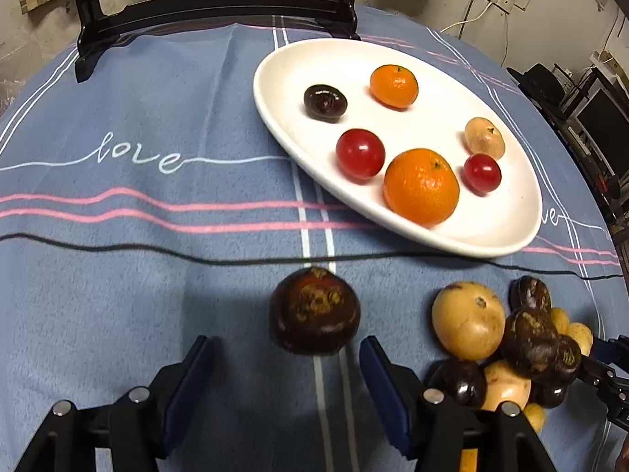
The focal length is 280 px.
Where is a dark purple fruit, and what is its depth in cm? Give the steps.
Location: (314, 308)
Edge pixels: (269, 310), (359, 310)
Size in pixels = 359 - 269 = 90 px
True size ≈ 4.1 cm
Distance from the camera = focal length · true size / size in pixels = 280 · 4.1 / 90 = 12.8 cm
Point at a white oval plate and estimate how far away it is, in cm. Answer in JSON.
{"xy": [498, 223], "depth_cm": 16.8}
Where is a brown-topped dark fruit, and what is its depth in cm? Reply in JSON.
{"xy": [518, 351], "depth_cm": 10.4}
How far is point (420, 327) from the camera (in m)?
0.14
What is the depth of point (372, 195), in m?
0.16
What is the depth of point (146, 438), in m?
0.06
